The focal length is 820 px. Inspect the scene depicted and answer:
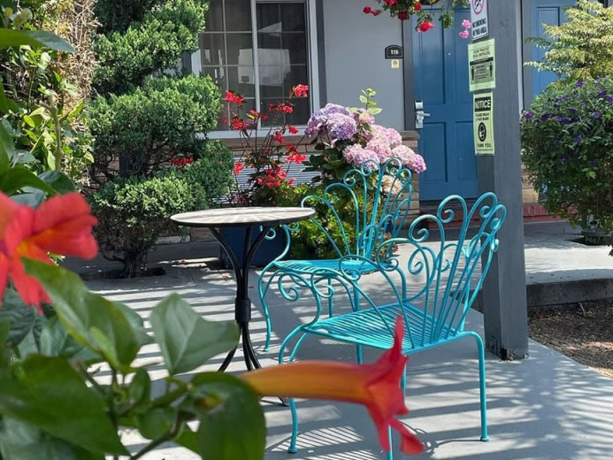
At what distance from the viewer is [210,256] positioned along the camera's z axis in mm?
8036

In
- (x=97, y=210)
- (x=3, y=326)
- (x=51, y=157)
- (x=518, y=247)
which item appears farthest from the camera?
(x=97, y=210)

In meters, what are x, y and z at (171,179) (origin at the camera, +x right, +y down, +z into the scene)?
(-1.09, -0.41, 6.58)

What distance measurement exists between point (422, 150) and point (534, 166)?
4248mm

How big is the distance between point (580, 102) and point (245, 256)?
250cm

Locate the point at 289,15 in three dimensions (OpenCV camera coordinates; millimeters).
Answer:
(-191, -2440, 9280)

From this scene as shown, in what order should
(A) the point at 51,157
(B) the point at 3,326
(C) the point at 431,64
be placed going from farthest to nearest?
(C) the point at 431,64, (A) the point at 51,157, (B) the point at 3,326

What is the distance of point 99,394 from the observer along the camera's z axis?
0.45 meters

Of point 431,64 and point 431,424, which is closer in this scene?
point 431,424

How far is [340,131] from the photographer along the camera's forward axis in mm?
7270

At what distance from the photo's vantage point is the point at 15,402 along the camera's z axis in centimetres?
40

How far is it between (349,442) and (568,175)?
2.71 m

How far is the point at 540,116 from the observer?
5465mm

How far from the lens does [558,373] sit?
4255mm

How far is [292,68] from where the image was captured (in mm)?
9358

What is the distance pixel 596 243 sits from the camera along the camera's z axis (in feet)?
26.3

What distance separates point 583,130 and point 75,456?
5069 mm

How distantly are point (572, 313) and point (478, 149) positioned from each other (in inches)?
72.7

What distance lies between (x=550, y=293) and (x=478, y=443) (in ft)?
9.05

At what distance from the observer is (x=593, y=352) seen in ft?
16.0

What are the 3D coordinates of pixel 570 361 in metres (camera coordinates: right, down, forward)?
(1.44, 0.72, 4.48)

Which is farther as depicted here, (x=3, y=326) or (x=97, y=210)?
(x=97, y=210)
